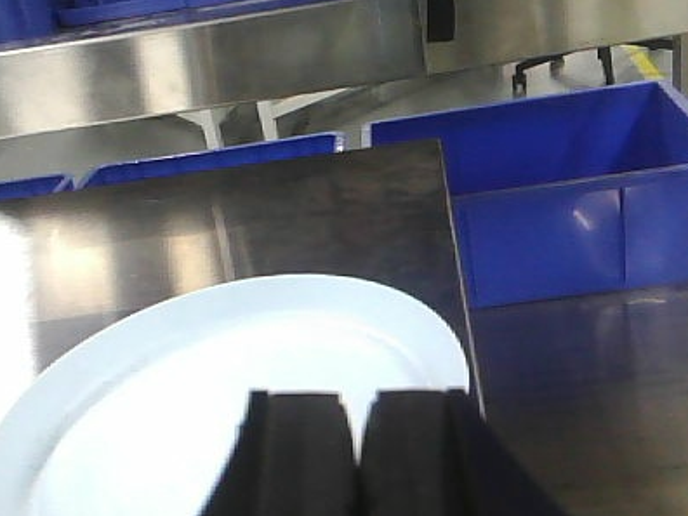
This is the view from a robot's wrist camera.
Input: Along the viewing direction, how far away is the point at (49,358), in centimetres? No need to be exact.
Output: Roughly 43 centimetres
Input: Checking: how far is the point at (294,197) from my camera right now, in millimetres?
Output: Roughly 555 millimetres
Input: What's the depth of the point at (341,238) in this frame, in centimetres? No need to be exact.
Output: Roughly 49 centimetres
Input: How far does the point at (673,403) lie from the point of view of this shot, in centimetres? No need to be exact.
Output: Roughly 97 centimetres
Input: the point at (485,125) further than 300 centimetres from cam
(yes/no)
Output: No
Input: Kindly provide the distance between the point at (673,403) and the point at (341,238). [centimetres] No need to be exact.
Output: Roughly 63 centimetres
